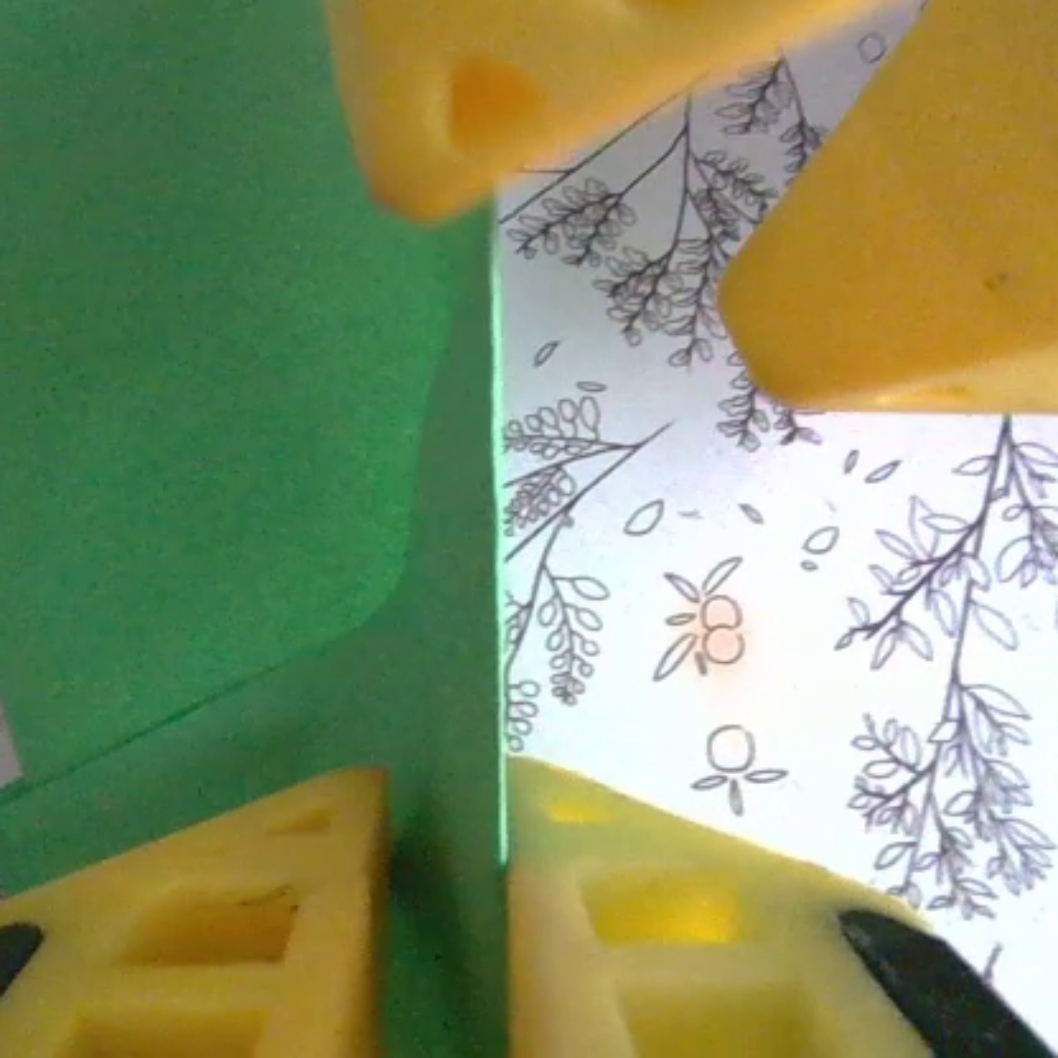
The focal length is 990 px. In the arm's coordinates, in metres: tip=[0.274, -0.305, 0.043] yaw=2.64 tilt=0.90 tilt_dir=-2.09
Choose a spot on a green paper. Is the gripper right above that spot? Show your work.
Green paper: pixel (199, 377)
Where the gripper would land: (439, 811)
Error right in the picture ≈ -0.032 m
Error up in the picture ≈ 0.058 m
Picture right, in the arm's axes = (cos(yaw), sin(yaw)) = (cos(2.64), sin(2.64)) = (-0.877, 0.481)
Picture up, in the arm's axes = (-sin(yaw), cos(yaw)) = (-0.481, -0.877)
Move = error right × picture right + error up × picture up = -0.032 × (-0.877, 0.481) + 0.058 × (-0.481, -0.877) = (0.000, -0.066) m
Target = tip + move = (0.274, -0.305) + (0.000, -0.066) = (0.274, -0.371) m
Length of the move = √(0.000² + (-0.066)²) = 0.066 m
Lined up (within 0.02 m)? 0.066 ≥ 0.02, so no
